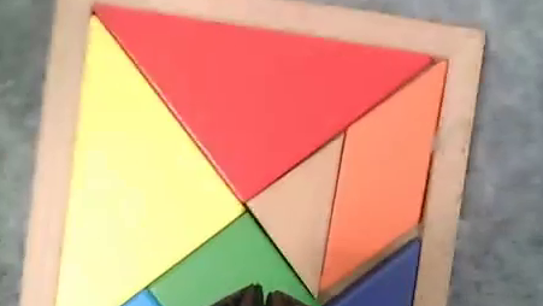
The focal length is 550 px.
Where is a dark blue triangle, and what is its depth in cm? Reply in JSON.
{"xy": [376, 295], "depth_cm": 16.0}
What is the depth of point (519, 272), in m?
0.173
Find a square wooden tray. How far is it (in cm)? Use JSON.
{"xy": [456, 205], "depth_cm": 16.1}
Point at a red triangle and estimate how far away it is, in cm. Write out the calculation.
Pixel: (269, 98)
Endpoints: (238, 198), (263, 29)
Span in the image = sqrt((263 - 238)^2 + (198 - 29)^2) = 171 px
True span: about 4.9 cm
Depth = focal length * true span / span in the image = 550 * 4.9 / 171 = 15.8 cm
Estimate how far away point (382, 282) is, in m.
0.160
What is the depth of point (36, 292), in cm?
15.7
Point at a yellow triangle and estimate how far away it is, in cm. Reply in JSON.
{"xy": [137, 205], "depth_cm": 15.8}
